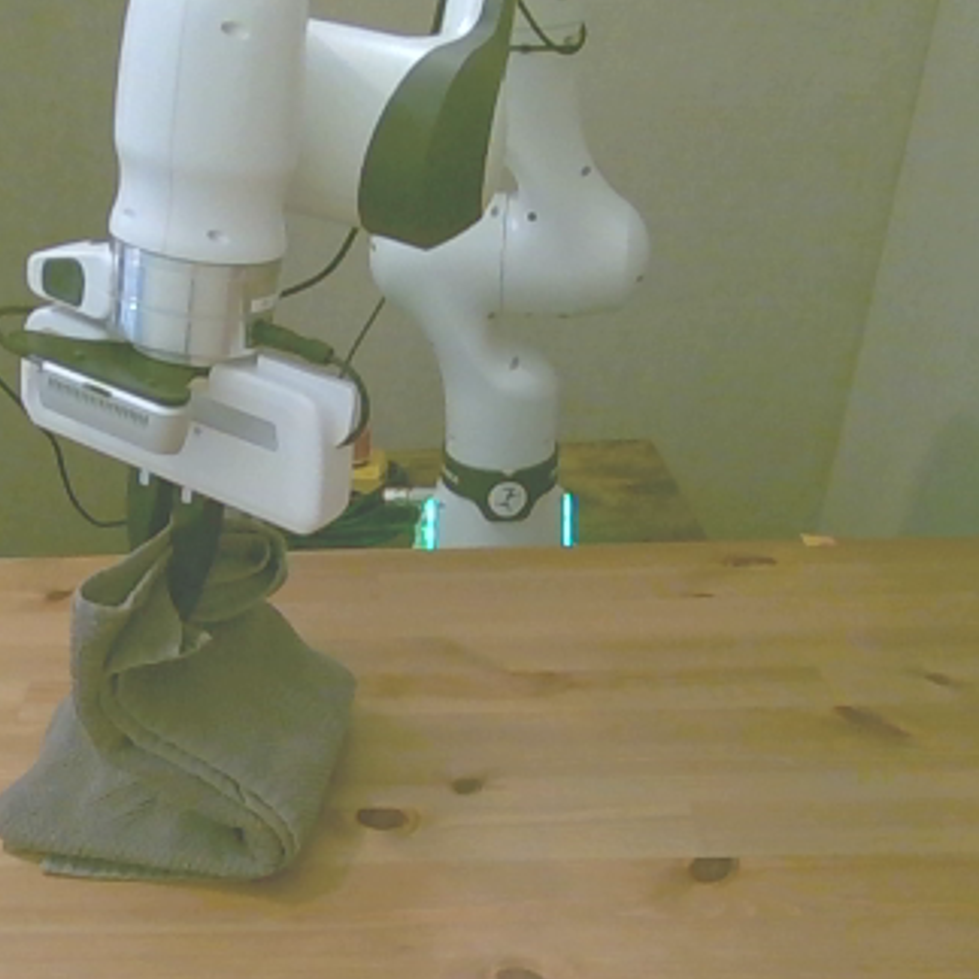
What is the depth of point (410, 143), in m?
0.580
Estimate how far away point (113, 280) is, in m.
0.581
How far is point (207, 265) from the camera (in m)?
0.561
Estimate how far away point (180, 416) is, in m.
0.623
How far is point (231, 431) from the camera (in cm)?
60.9
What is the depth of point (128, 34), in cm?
52.8
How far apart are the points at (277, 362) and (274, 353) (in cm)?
0.5
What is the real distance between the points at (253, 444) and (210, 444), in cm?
2.7
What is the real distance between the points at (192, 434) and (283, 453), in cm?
5.6
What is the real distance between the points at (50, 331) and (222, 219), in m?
0.138
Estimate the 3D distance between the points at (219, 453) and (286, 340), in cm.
6.9
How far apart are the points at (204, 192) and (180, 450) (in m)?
0.137
